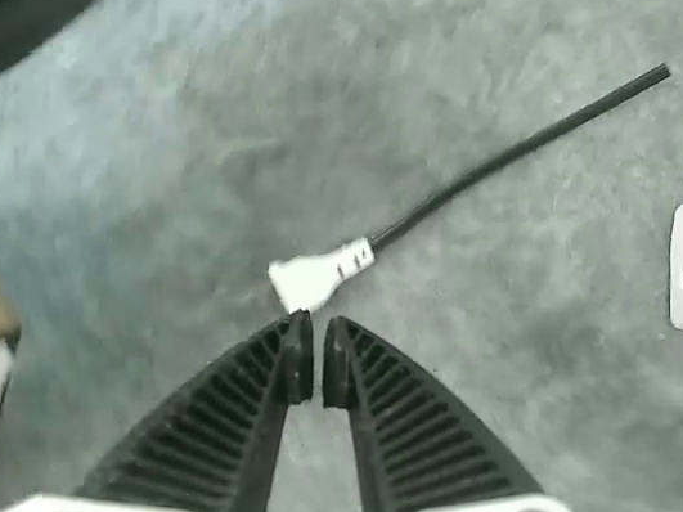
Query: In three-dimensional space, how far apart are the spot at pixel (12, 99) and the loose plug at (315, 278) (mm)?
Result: 133
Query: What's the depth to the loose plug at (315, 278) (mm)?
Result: 218
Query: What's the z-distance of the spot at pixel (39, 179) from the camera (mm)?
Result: 224
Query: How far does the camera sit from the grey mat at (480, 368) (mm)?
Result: 229
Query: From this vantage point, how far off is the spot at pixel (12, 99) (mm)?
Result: 223
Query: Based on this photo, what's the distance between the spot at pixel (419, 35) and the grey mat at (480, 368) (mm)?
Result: 134
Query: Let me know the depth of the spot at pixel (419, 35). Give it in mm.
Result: 225
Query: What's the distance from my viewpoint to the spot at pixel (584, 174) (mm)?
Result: 228
